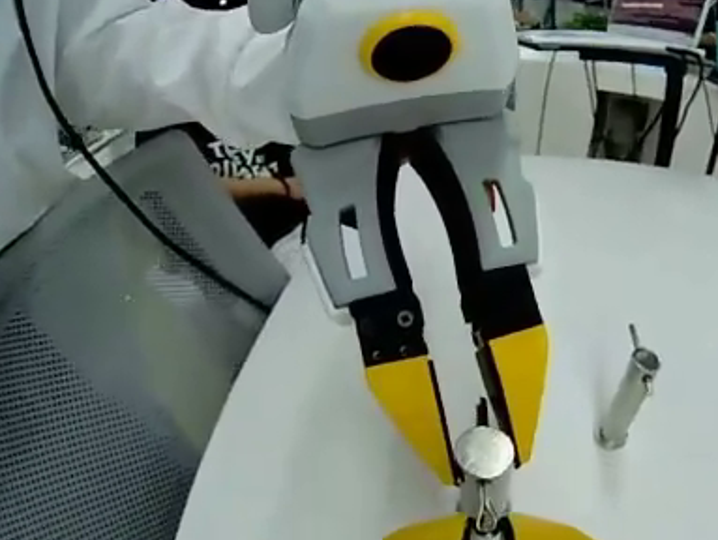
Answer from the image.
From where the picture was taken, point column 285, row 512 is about one hundred seventy-two millimetres away.
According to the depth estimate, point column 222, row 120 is two hundred twenty-nine millimetres from the camera.
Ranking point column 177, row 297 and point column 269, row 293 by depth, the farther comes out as point column 269, row 293.
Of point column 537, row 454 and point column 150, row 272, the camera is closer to point column 537, row 454.
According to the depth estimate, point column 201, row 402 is two hundred sixty-eight millimetres from the camera.
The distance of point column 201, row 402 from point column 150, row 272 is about one hundred millimetres.
